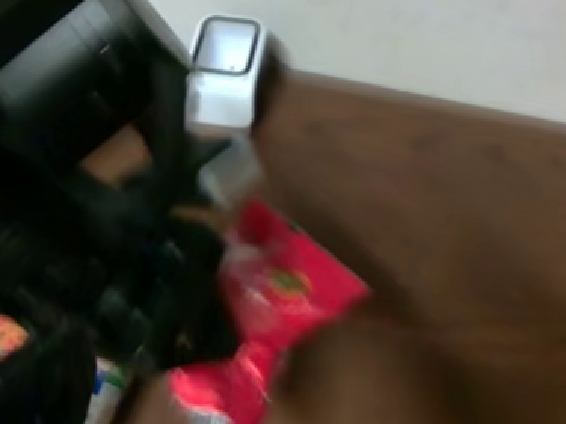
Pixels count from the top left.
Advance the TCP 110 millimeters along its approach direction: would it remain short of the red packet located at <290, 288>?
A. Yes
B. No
A. Yes
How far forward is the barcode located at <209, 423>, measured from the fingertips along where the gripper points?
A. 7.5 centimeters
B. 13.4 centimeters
B. 13.4 centimeters
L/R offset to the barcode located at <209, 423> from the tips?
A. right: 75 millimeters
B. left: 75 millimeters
B. left: 75 millimeters
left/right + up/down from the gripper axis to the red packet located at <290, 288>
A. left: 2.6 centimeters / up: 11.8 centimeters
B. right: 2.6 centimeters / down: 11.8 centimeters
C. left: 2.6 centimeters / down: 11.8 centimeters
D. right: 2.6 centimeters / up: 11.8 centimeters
C. left: 2.6 centimeters / down: 11.8 centimeters
